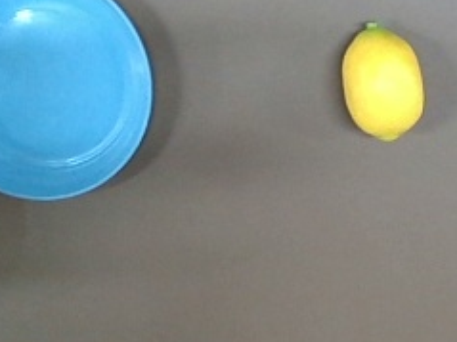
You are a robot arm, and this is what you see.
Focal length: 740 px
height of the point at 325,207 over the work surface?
about 0.0 centimeters
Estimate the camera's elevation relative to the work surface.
about 60.3 centimeters
